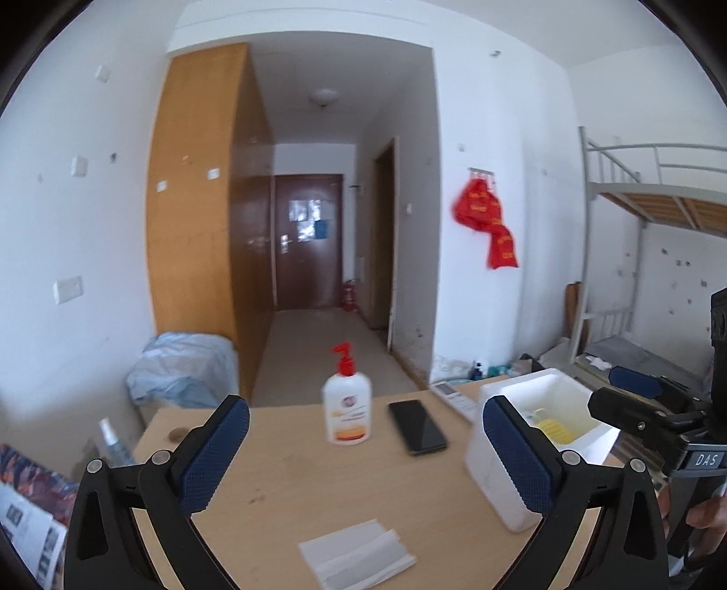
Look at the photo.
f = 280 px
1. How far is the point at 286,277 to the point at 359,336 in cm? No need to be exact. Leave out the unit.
161
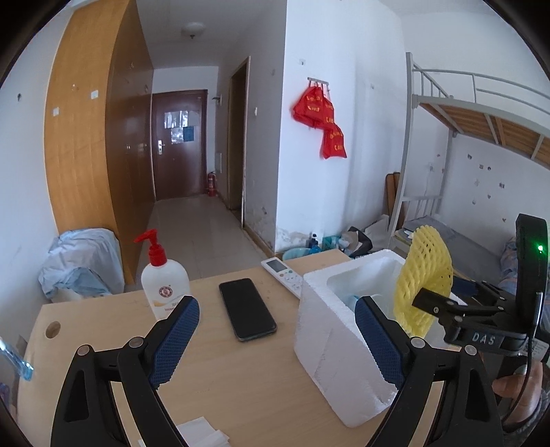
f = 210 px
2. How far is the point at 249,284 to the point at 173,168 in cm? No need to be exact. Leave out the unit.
372
